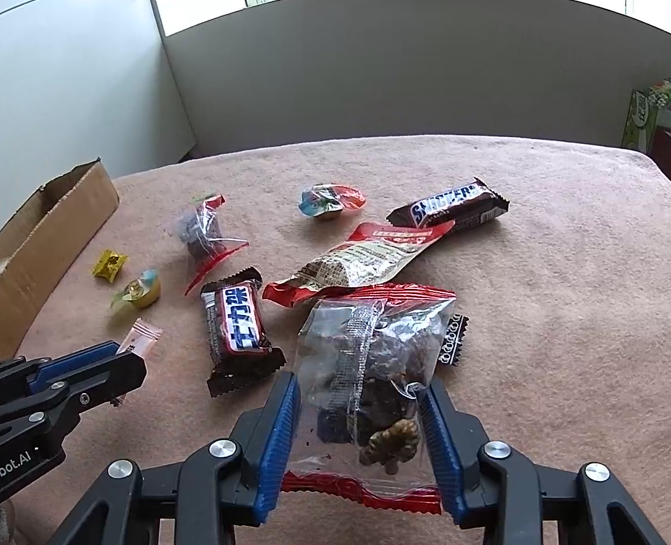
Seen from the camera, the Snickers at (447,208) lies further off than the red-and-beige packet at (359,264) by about 43mm.
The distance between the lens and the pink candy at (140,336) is 159mm.
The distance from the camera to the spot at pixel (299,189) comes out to 295mm.
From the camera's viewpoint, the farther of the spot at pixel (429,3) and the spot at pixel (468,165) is the spot at pixel (429,3).
